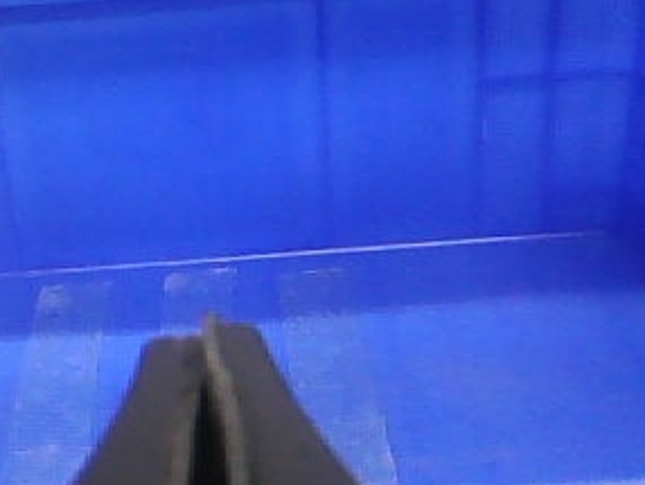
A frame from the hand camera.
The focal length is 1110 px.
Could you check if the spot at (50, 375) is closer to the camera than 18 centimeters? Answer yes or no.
No.
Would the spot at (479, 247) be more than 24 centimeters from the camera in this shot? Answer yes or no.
Yes.
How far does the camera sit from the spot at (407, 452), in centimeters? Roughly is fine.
Approximately 41 centimeters.
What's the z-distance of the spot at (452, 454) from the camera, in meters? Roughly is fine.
Approximately 0.41 meters.
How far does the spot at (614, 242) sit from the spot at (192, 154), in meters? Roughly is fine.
Approximately 0.19 meters.
